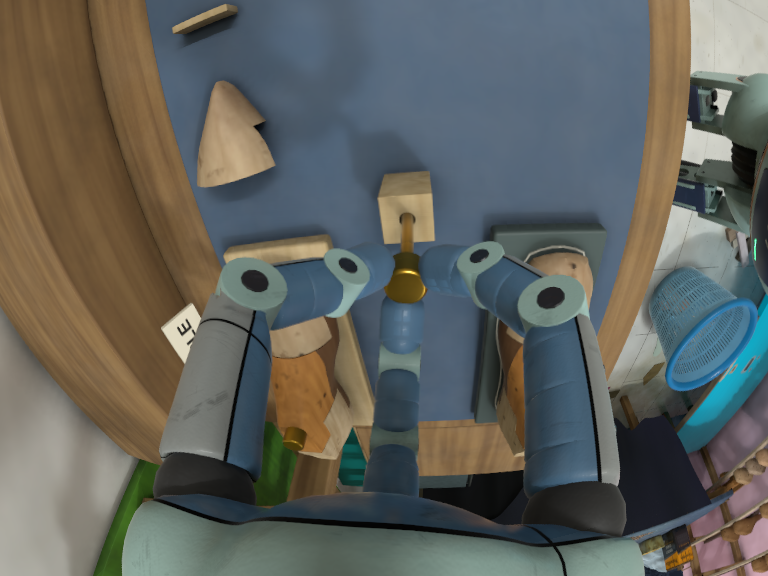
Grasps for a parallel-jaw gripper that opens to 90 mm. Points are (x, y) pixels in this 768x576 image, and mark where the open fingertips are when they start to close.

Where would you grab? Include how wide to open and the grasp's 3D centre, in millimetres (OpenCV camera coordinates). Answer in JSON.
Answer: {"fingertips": [[194, 148], [288, 132]], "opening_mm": 69, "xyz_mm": [-91, -92, 187]}

